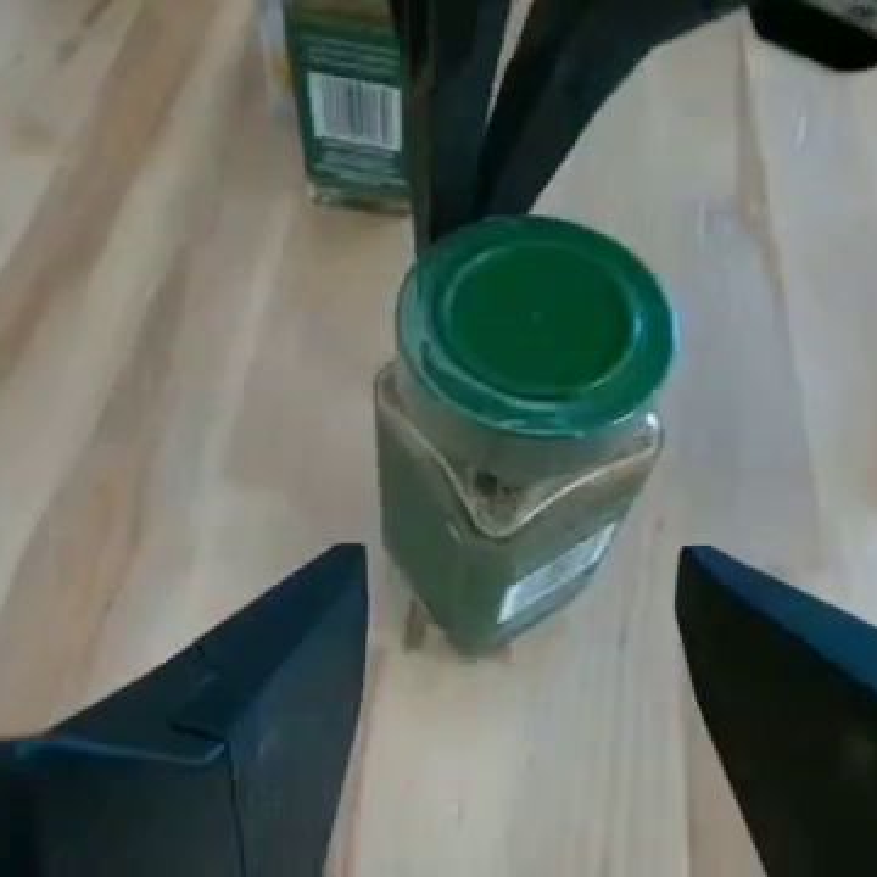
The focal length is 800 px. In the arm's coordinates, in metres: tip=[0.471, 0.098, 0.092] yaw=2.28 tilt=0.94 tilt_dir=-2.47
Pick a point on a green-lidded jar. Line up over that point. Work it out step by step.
Green-lidded jar: at (529, 439)
Where the gripper would land: (476, 741)
Error right in the picture ~ 0.001 m
Error up in the picture ~ 0.019 m
Picture right, in the arm's axes = (cos(yaw), sin(yaw)) = (cos(2.28), sin(2.28)) = (-0.651, 0.759)
Picture up, in the arm's axes = (-sin(yaw), cos(yaw)) = (-0.759, -0.651)
Move = error right * picture right + error up * picture up = 0.001 * (-0.651, 0.759) + 0.019 * (-0.759, -0.651) = (-0.015, -0.012) m
Goal = tip + move = (0.471, 0.098) + (-0.015, -0.012) = (0.456, 0.086) m
Distance to move = sqrt((-0.015)**2 + (-0.012)**2) = 0.019 m
Lined up already (within 0.02 m)? 0.019 < 0.02, so yes
